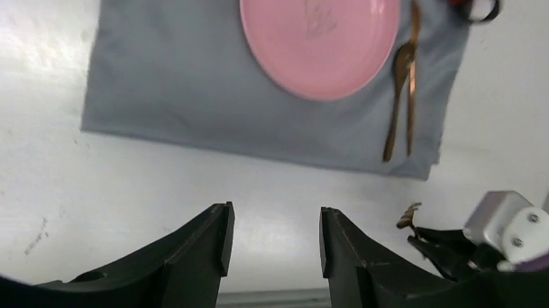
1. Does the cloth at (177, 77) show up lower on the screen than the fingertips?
No.
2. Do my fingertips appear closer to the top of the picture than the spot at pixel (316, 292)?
Yes.
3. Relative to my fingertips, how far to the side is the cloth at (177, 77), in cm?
Left 10.9cm.
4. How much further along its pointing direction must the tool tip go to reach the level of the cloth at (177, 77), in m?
About 0.220m.
